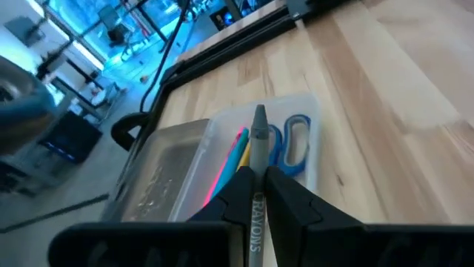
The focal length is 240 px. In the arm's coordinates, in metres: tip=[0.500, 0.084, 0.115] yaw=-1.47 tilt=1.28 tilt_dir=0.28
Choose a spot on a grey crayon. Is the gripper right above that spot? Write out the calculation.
Grey crayon: at (259, 133)
Spot straight below the gripper: (260, 177)
Offset right in the image ≈ 0.010 m
Offset up in the image ≈ 0.004 m
Image right, in the arm's axes = (cos(yaw), sin(yaw)) = (cos(-1.47), sin(-1.47)) = (0.101, -0.995)
Image up, in the arm's axes = (-sin(yaw), cos(yaw)) = (0.995, 0.101)
Move = offset right × image right + offset up × image up = 0.010 × (0.101, -0.995) + 0.004 × (0.995, 0.101) = (0.005, -0.010) m
Target = tip + move = (0.500, 0.084) + (0.005, -0.010) = (0.505, 0.074) m
Length of the move = √(0.005² + (-0.010)²) = 0.011 m
Lined up (within 0.02 m)? 0.011 < 0.02, so yes
